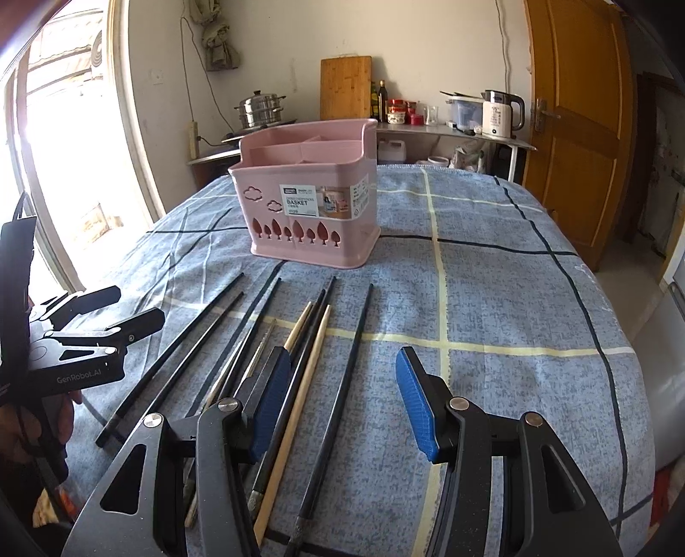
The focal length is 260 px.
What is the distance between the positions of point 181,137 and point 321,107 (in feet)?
2.793

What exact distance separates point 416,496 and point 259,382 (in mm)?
110

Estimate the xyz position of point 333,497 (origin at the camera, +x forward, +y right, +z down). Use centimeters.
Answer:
(11.3, -0.4, 11.7)

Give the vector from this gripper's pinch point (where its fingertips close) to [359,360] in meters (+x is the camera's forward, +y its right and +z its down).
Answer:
(0.055, 0.012, 0.016)

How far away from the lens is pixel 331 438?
142mm

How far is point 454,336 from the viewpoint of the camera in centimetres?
19.1

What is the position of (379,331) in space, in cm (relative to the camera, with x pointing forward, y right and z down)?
(20.3, 3.1, 3.4)

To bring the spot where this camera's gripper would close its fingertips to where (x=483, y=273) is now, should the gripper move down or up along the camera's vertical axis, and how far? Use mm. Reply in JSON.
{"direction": "up", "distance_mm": 51}

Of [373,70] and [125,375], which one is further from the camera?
[373,70]

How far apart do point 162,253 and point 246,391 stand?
1.214 feet

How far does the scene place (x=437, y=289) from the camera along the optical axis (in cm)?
23.1

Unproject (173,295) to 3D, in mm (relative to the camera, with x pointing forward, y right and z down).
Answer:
(260, -193, 9)

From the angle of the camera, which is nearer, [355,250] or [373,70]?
[355,250]

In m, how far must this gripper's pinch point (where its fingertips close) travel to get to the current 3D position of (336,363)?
0.059

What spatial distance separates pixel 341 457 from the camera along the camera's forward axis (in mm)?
133

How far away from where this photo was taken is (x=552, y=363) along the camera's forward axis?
0.151 m

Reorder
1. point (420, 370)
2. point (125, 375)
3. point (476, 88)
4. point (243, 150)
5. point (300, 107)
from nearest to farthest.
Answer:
point (420, 370) → point (125, 375) → point (243, 150) → point (476, 88) → point (300, 107)

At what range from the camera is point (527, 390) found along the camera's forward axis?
0.143 m

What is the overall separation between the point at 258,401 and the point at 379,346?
0.416 feet

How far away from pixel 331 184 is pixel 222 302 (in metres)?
0.156

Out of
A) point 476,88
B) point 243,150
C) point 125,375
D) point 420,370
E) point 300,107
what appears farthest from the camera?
point 300,107

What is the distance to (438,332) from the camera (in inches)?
7.73

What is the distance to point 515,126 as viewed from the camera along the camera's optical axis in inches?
32.69

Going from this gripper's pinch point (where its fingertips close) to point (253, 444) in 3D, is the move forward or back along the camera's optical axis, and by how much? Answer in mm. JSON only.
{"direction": "back", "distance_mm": 66}

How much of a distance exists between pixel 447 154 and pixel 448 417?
1668 mm

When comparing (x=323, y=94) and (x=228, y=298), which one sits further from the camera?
(x=323, y=94)

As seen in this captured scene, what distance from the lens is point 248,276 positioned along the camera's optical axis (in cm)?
27.4
